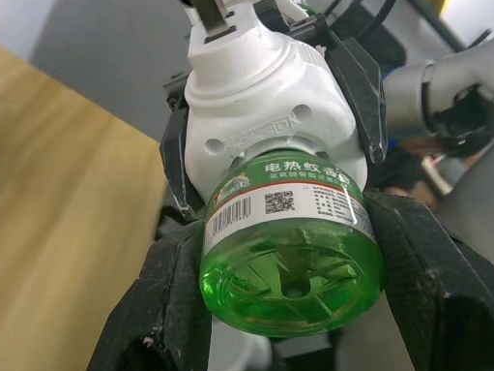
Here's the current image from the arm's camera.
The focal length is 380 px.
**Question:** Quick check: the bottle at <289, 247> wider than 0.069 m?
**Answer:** no

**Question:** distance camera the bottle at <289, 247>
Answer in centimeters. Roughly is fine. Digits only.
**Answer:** 8

